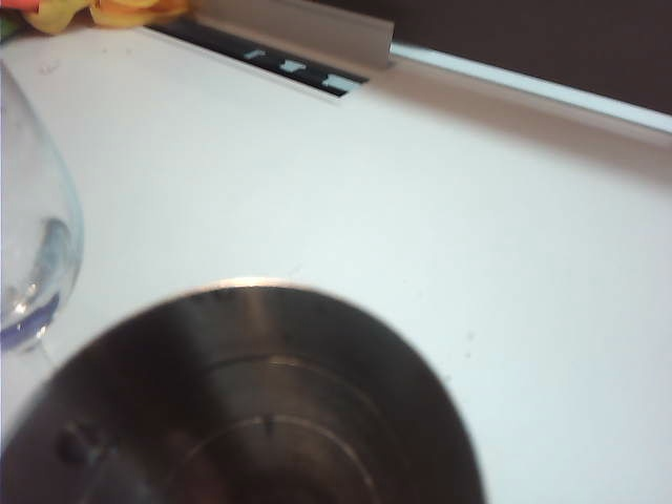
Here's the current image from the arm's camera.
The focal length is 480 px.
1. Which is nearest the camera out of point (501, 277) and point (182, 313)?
point (182, 313)
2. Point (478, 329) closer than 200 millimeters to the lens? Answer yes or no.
No.
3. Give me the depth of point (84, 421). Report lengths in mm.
115
